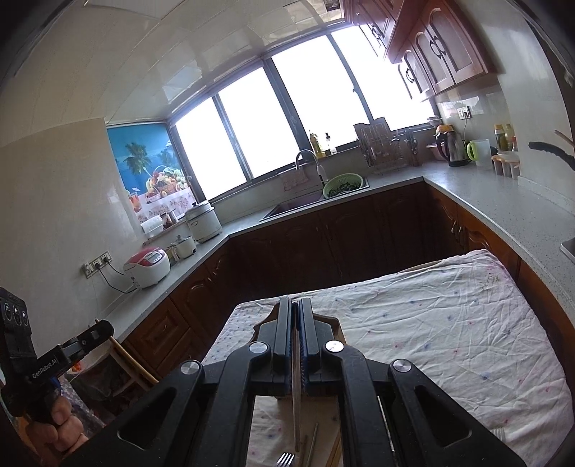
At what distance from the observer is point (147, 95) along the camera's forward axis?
4.376ft

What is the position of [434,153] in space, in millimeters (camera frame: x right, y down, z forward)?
(1074, -700, 1311)

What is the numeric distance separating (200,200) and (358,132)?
1.852 meters

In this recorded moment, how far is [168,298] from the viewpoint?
104.5 cm

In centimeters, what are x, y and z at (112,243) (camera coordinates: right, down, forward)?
(-130.7, -2.4, 122.1)

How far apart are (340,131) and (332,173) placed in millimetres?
447

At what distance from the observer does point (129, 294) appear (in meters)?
1.229

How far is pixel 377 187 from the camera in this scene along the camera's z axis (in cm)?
121.7

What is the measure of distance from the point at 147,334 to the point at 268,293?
108.4 centimetres

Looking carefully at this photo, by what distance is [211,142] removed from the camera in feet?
6.970

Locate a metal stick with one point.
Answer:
(313,442)

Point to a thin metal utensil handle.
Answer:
[295,395]

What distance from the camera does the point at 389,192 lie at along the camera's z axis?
3.935 ft

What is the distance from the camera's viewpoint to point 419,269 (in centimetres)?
50.3

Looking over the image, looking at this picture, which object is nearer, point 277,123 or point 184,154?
point 277,123

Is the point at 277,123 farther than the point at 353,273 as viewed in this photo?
Yes

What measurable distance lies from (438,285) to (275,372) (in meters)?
0.499

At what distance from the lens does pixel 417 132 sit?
135.6 cm

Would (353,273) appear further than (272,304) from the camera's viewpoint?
Yes
